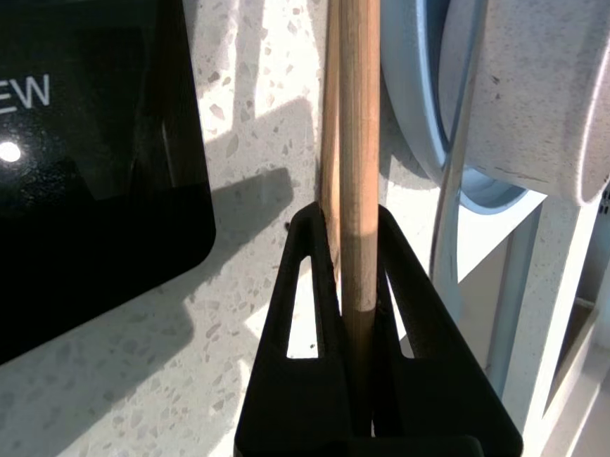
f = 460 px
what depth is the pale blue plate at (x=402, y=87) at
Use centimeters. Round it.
Roughly 13 cm from the viewpoint.
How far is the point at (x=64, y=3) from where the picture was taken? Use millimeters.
Its depth is about 74 mm.
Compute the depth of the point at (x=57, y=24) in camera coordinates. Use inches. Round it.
Its depth is about 3 in.
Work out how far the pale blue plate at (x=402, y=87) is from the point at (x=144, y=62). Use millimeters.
Straight line: 76 mm.
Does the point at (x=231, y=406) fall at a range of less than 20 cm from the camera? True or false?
True
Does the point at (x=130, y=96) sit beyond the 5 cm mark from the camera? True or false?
True
